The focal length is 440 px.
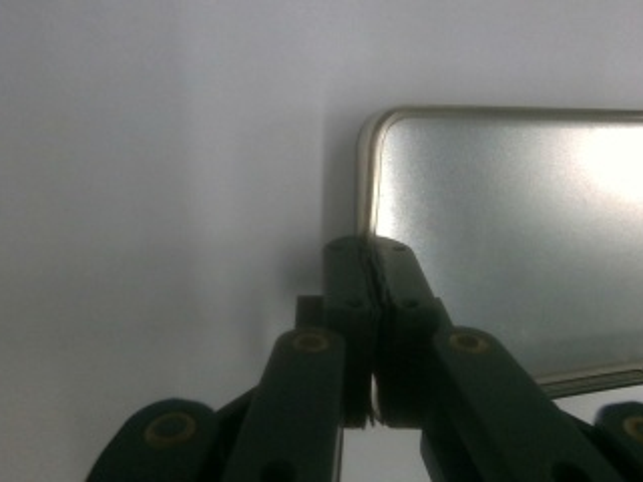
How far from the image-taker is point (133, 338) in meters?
0.111

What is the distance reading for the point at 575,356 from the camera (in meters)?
0.131

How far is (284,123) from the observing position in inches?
4.33

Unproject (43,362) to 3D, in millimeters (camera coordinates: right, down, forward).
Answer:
(-69, 30, 107)

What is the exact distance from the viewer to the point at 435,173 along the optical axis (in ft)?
0.320

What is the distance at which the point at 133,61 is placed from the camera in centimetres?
9.9

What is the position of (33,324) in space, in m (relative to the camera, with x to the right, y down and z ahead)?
(-0.070, 0.020, 0.105)

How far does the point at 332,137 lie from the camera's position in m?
0.114

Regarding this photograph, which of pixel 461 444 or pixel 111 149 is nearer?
pixel 461 444

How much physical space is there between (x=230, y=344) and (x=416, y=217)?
6.0 centimetres

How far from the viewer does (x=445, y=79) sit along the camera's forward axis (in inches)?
4.64

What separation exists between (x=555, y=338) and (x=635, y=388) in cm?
5.8

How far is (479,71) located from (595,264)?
64mm

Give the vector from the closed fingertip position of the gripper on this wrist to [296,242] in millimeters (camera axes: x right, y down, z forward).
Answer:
(-16, -6, 4)

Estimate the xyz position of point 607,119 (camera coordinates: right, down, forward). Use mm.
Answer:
(76, -32, 115)

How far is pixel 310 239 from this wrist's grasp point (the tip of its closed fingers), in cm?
1.5

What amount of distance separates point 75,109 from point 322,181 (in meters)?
0.060

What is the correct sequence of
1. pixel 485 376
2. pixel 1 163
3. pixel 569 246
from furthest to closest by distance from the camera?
pixel 569 246, pixel 1 163, pixel 485 376

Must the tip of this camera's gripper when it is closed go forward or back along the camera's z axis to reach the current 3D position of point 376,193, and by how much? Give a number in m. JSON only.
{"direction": "back", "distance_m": 0.018}

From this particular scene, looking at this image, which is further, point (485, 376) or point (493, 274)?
point (493, 274)

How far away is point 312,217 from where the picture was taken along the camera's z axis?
11.6 cm

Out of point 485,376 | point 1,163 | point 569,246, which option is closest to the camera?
point 485,376

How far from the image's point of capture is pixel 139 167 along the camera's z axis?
104 mm

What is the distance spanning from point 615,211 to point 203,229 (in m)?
0.113

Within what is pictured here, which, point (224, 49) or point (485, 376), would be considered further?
point (224, 49)

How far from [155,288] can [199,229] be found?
0.019 m

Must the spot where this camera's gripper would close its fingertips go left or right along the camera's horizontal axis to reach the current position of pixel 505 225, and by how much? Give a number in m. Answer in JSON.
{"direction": "right", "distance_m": 0.037}
